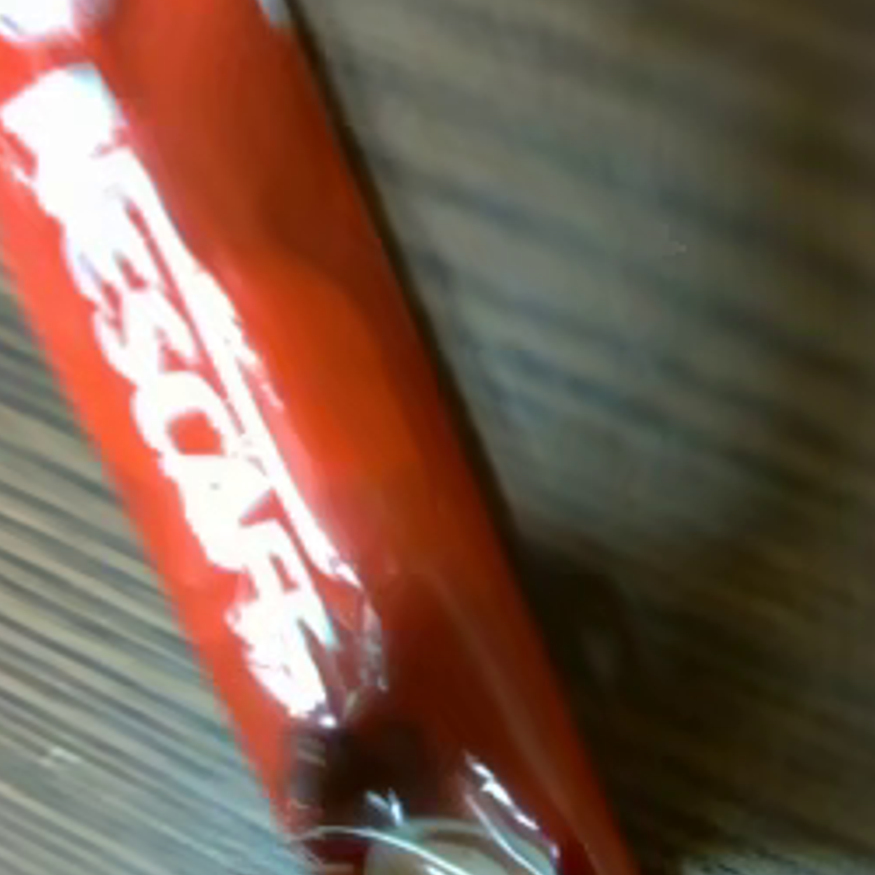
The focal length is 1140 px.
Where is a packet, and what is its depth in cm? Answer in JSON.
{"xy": [99, 8], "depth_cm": 8.1}
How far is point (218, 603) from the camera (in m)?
0.10
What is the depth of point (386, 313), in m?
0.09
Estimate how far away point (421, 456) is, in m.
0.09
